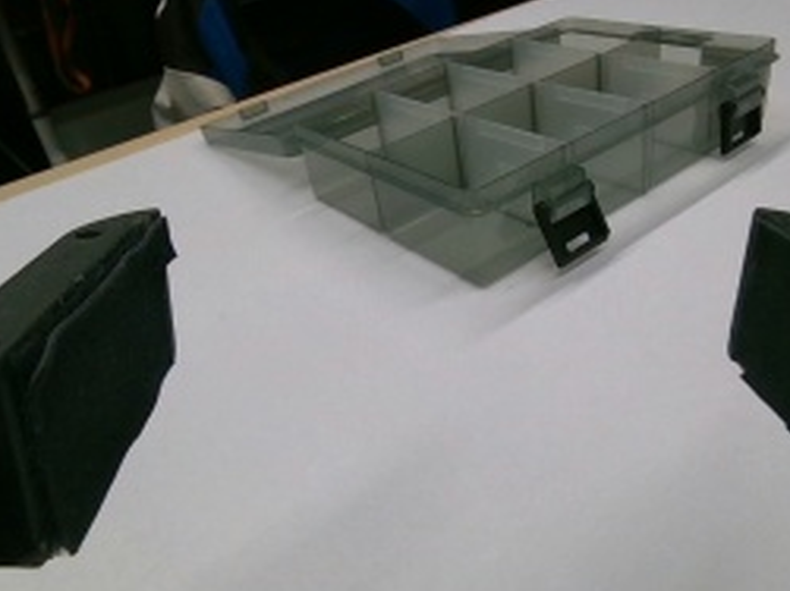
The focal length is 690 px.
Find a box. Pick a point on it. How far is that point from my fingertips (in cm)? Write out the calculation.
Where the fingertips would meet: pixel (467, 257), depth: about 11.2 cm
Box: pixel (476, 139), depth: about 29.4 cm
Ahead = object depth - fingertip depth = 29.4 - 11.2 = 18.2 cm
Right of the fingertips: about 2.0 cm
Down from the fingertips: about -4.8 cm
Straight-line distance = sqrt(ahead^2 + right^2 + down^2) = sqrt(18.2^2 + 2.0^2 + (-4.8)^2) = 18.9 cm
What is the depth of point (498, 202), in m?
0.238
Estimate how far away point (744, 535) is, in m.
0.154
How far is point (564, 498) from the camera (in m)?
0.170
